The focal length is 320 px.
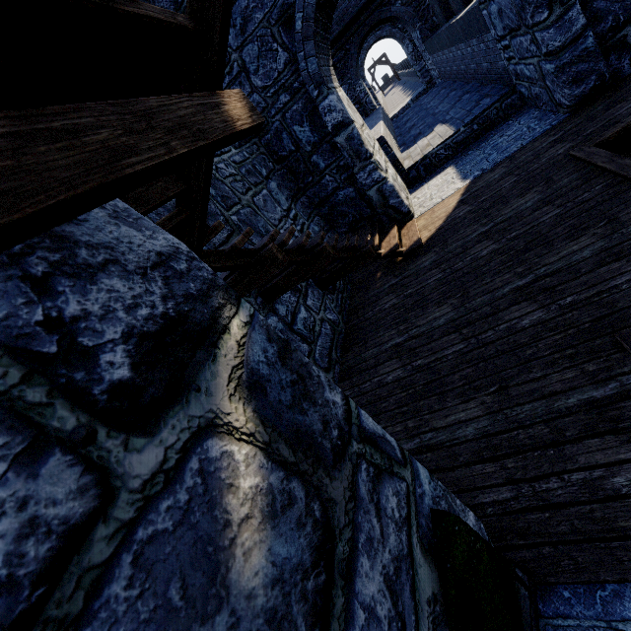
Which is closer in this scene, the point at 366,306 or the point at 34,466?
the point at 34,466

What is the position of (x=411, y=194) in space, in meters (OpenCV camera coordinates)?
(2.37, -2.98, 7.78)

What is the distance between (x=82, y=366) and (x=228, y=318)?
450 millimetres

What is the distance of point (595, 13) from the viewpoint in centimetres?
452

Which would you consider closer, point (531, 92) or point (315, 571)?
point (315, 571)

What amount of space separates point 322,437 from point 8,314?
93cm

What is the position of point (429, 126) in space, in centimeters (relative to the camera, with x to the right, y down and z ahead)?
(346, -574, 959)

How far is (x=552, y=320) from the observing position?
2.82 metres

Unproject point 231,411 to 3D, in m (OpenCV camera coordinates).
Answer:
(-0.24, 0.27, 0.90)

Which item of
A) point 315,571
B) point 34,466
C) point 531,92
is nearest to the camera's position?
point 34,466

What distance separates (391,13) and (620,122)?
13864 millimetres

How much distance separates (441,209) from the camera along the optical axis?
19.8ft

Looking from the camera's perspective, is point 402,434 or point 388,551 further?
point 402,434

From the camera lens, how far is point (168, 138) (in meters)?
0.98

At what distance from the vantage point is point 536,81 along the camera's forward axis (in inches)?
220

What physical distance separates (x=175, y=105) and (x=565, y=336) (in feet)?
10.3

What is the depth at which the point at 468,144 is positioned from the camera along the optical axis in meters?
7.41

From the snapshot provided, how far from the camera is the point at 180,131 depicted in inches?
41.5

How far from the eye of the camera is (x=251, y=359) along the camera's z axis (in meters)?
1.06

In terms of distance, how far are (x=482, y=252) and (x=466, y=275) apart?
423mm

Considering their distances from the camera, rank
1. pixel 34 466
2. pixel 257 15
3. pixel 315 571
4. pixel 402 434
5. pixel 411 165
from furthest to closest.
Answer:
pixel 411 165 > pixel 257 15 > pixel 402 434 > pixel 315 571 > pixel 34 466

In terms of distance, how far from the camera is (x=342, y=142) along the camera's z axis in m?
5.78

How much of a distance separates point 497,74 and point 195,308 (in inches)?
381
